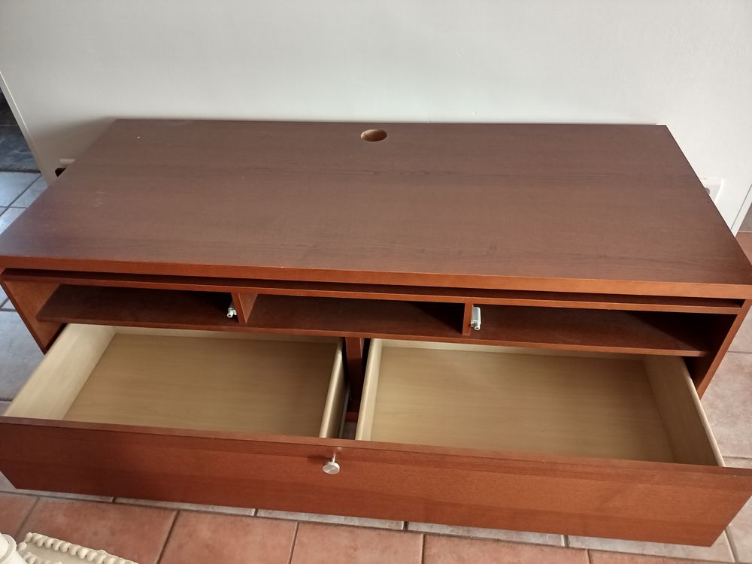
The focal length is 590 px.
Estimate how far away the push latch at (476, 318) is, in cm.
122.5
